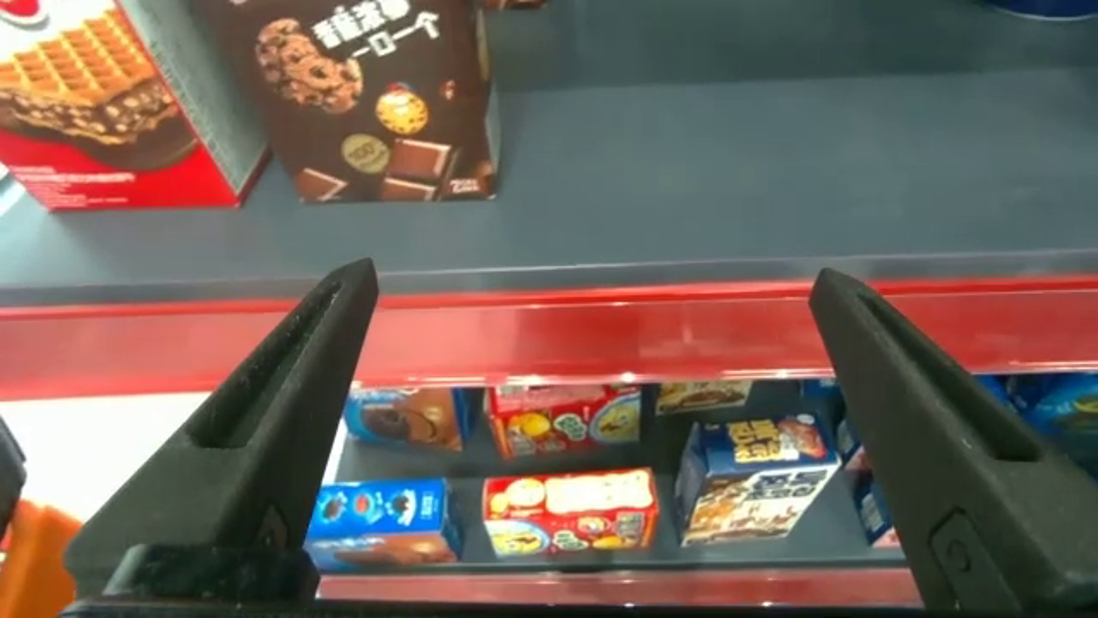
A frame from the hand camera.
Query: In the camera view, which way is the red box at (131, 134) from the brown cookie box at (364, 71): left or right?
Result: left
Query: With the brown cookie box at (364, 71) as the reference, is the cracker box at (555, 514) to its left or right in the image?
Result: right
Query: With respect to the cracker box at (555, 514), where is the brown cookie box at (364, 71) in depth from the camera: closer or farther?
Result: closer
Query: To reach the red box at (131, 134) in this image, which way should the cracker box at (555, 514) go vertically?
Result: up
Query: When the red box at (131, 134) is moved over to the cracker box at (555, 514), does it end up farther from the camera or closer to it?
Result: farther
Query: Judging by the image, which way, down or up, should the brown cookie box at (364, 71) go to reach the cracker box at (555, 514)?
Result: down
